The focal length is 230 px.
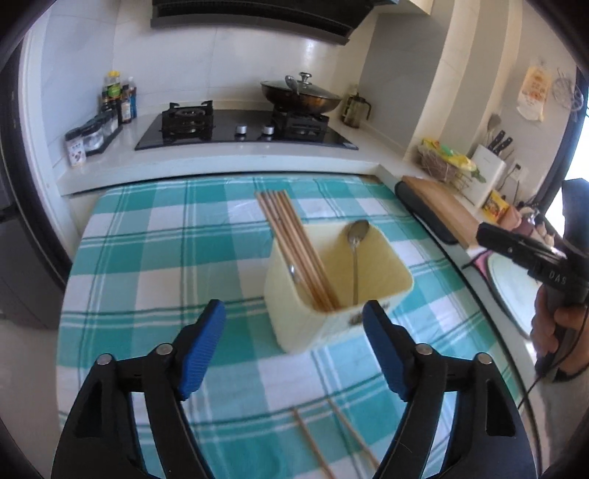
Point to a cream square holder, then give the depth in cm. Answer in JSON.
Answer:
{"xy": [331, 324], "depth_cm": 22.2}

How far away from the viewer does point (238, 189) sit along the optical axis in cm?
53.2

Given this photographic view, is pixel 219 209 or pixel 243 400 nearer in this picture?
pixel 243 400

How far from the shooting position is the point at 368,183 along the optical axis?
704mm

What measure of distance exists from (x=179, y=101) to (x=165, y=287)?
0.929 metres

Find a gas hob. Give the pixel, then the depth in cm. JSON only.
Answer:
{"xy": [243, 129], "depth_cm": 62.8}

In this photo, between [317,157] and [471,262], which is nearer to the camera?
[471,262]

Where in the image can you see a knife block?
[490, 173]

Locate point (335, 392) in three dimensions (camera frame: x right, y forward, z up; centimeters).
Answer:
(5.8, 25.7, -20.2)

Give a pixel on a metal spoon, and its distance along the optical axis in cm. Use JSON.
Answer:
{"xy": [357, 236], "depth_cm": 32.4}

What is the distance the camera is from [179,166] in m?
0.503

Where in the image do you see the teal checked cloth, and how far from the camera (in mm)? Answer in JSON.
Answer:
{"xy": [147, 258], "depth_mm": 345}

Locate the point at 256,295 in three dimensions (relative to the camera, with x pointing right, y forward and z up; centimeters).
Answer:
(-5.7, 34.7, -8.1)

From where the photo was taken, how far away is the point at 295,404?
0.781 feet

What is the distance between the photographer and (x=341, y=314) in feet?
0.692

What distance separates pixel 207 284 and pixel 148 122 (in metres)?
0.772

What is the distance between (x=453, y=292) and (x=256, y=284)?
446 millimetres

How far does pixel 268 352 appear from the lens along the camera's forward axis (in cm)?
28.6

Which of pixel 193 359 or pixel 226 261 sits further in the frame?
pixel 226 261

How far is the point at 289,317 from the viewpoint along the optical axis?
0.243 meters

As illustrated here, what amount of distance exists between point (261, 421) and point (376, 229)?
1.005 feet

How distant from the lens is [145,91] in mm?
689
